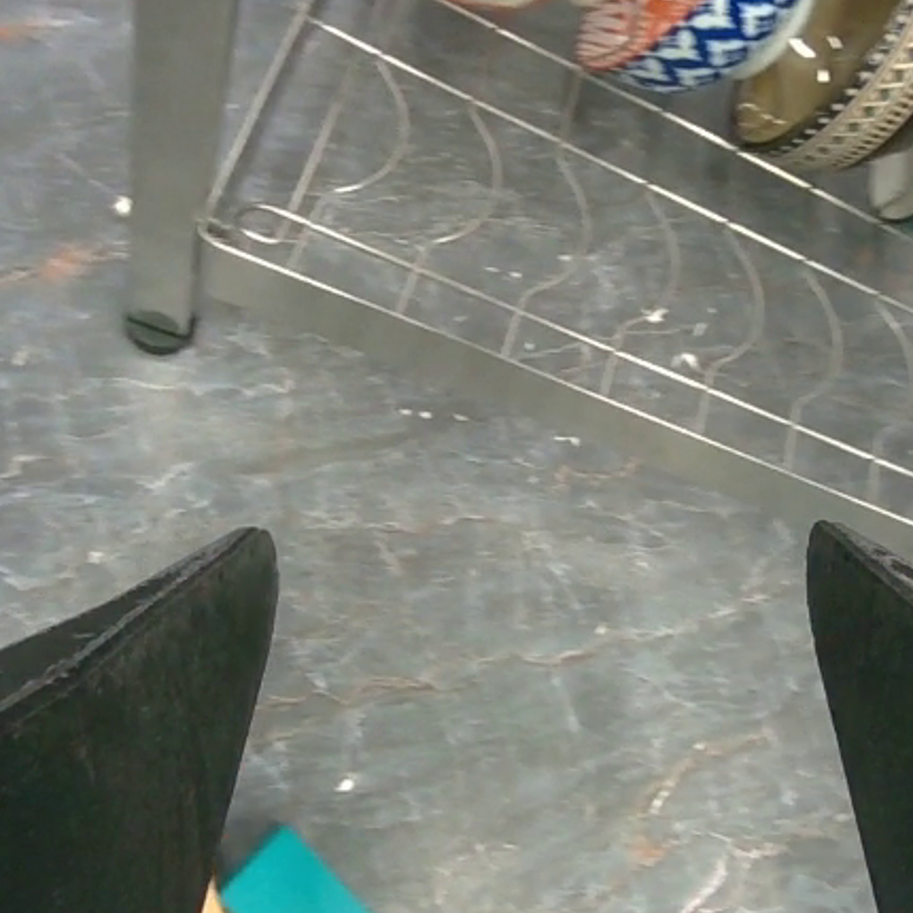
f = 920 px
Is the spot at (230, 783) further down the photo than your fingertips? yes
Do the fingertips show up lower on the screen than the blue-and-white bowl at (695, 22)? yes
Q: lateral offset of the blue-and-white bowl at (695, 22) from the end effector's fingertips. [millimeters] 56 mm right
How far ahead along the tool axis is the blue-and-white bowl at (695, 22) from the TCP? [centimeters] 24.3 cm
